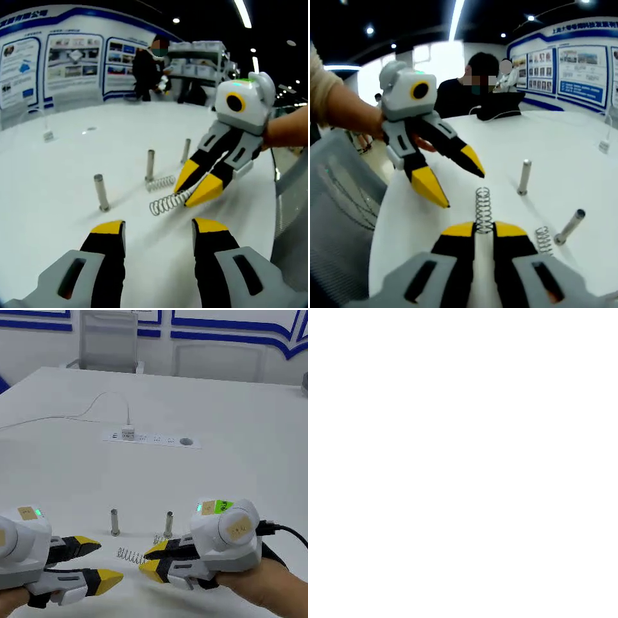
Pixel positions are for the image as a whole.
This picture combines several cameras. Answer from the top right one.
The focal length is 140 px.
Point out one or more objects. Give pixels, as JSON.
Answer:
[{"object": "mesh chair", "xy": [334, 192]}]

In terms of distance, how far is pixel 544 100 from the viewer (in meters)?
2.557

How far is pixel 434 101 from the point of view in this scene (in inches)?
7.35

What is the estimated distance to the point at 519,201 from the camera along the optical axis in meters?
0.178

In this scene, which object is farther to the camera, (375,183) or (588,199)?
(375,183)

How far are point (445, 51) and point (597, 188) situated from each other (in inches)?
189.60

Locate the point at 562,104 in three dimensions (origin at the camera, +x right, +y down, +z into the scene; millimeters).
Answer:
(1911, -1020, 2033)

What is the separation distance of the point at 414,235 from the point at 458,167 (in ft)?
0.528

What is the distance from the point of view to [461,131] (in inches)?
18.22

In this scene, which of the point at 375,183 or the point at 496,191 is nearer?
the point at 496,191

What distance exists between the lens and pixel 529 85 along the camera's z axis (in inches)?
116.82

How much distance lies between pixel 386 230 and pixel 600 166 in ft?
1.493

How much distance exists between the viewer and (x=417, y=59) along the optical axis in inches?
134.45

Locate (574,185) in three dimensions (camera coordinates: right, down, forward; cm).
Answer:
(19.5, 5.7, 17.6)

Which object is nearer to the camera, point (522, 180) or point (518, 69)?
point (522, 180)

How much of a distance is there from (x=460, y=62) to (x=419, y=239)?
4.732 m

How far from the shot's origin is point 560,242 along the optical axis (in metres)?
0.102

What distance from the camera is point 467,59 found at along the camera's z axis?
3.698 m
